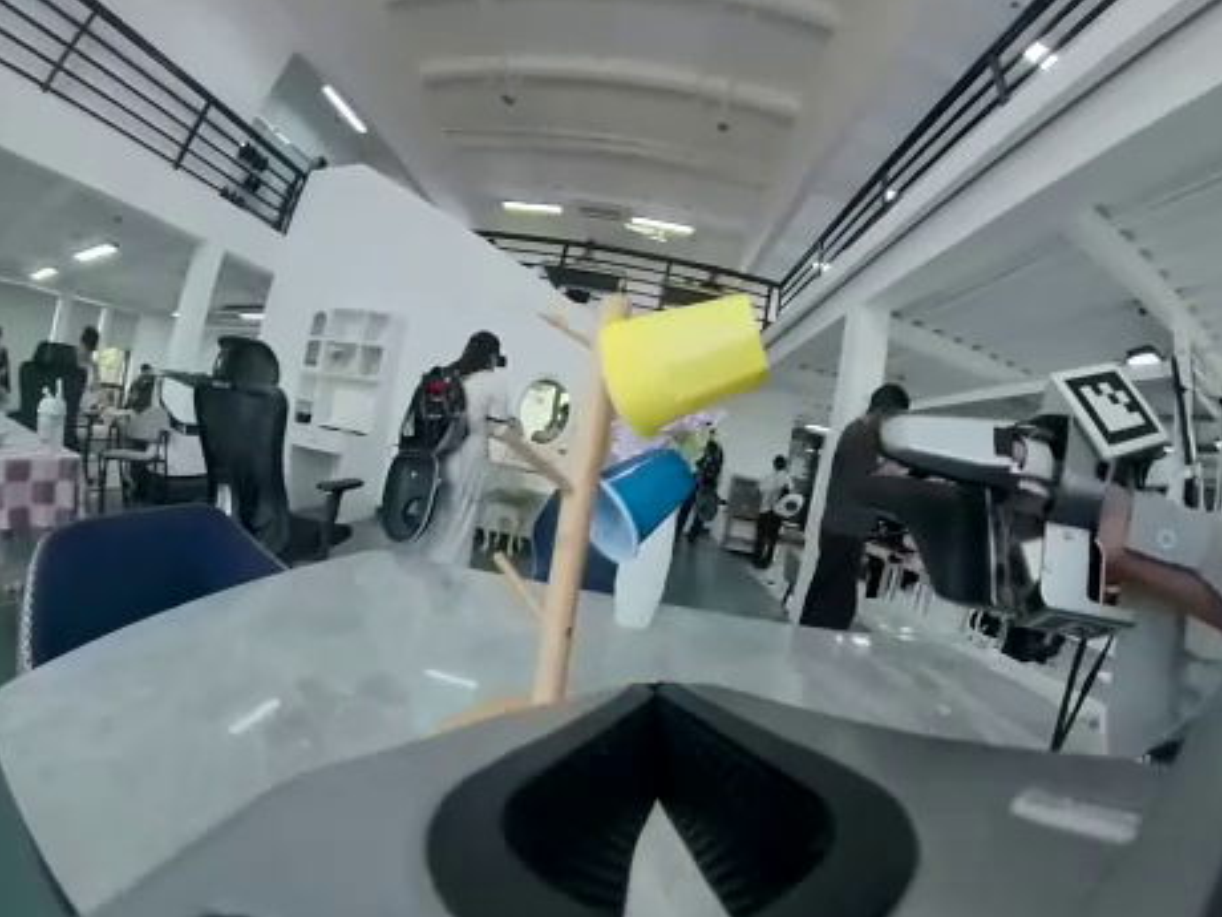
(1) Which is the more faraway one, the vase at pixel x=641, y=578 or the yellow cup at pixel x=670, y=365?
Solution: vase
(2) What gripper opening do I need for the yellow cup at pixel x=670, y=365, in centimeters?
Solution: 5.1
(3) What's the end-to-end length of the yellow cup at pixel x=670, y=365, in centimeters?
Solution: 7.7
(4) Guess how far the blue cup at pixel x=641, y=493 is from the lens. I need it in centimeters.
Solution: 26.9
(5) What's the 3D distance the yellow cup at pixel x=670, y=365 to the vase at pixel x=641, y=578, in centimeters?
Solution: 41.2
